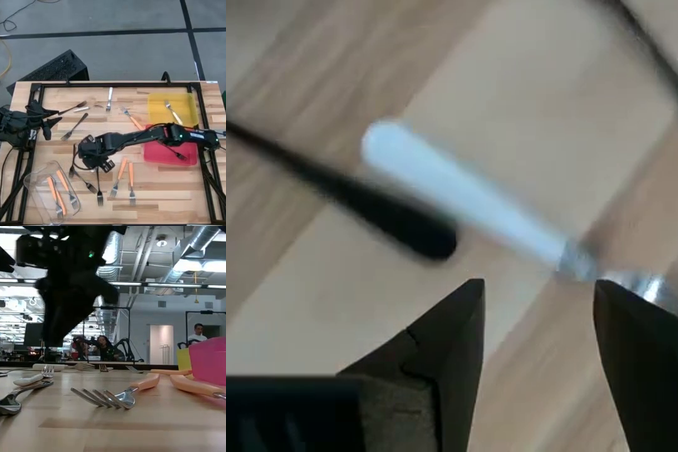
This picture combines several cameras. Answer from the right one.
> fingers to the white-handled fork at 458,198 how far
A rough figure will do.
~0.06 metres
